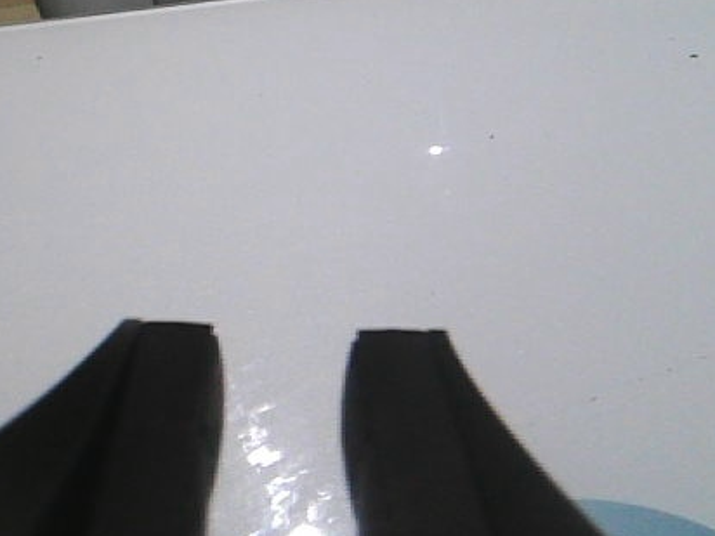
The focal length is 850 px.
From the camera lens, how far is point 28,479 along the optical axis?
8.0 cm

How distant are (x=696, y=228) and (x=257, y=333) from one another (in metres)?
0.244

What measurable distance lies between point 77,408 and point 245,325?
1.161 feet

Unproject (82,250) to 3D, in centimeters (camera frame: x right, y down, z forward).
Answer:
(-16.4, -1.0, 49.8)

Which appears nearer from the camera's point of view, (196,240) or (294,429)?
(294,429)

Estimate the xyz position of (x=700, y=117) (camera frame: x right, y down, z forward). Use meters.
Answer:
(0.215, -0.096, 0.551)

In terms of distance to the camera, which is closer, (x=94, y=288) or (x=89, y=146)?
(x=94, y=288)

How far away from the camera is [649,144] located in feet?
1.753

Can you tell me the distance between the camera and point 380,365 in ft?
0.358

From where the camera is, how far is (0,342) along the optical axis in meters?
0.449

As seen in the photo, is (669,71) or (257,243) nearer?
(257,243)

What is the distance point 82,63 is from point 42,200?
0.175 m

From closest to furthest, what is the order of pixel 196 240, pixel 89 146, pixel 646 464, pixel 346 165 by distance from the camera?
pixel 646 464, pixel 196 240, pixel 346 165, pixel 89 146

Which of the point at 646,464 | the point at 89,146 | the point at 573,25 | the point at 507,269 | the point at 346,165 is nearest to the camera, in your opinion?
the point at 646,464

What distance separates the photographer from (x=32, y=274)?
0.486 m

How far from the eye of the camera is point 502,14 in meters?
0.665

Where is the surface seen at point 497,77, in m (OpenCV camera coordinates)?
(0.099, -0.135, 0.601)

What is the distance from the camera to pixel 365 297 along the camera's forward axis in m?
0.456

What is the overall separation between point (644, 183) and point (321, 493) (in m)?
0.269

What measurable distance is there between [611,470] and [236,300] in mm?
201

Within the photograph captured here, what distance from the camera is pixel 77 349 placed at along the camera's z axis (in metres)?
0.442

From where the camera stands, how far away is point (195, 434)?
93 millimetres

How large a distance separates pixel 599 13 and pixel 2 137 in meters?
0.456
